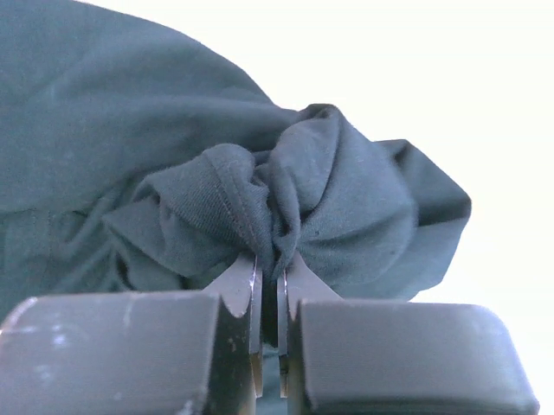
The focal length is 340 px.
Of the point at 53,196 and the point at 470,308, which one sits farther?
the point at 53,196

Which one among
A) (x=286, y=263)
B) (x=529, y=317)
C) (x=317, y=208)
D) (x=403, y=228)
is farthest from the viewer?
(x=529, y=317)

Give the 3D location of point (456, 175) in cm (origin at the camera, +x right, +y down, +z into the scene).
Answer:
(16.1, -2.8, 30.4)

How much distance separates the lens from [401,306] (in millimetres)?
35

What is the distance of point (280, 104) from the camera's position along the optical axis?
24.0cm

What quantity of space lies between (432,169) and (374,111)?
0.095 metres

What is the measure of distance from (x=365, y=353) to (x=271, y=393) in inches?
8.43

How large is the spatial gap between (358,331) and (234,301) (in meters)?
0.051

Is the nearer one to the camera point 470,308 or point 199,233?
point 470,308

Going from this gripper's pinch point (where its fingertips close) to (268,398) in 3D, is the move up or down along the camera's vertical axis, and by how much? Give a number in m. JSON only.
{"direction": "down", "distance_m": 0.105}

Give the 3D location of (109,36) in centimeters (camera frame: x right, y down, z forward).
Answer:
(-9.6, -9.7, 19.1)

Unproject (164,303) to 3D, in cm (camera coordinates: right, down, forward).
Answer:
(-1.2, 1.0, 3.5)

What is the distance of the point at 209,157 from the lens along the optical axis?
0.430 ft

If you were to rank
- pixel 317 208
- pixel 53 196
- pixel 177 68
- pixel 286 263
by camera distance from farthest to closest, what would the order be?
pixel 177 68 → pixel 53 196 → pixel 317 208 → pixel 286 263

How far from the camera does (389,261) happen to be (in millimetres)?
153

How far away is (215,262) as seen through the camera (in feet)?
0.425

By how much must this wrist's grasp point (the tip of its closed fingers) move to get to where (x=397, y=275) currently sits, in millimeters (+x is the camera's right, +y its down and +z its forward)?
(66, 18, 31)

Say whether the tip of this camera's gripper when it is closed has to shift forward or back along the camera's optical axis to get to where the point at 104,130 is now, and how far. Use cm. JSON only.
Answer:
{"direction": "forward", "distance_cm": 3.3}

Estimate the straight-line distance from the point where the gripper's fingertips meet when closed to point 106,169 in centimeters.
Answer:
10.5

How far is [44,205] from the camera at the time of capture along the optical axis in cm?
18.1

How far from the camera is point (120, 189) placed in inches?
7.48

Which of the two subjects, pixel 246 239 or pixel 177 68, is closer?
pixel 246 239

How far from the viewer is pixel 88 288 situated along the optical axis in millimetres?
187

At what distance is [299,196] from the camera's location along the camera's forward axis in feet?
0.409

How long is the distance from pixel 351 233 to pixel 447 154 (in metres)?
0.207

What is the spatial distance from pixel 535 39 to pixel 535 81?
0.139 ft

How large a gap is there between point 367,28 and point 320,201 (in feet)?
0.661
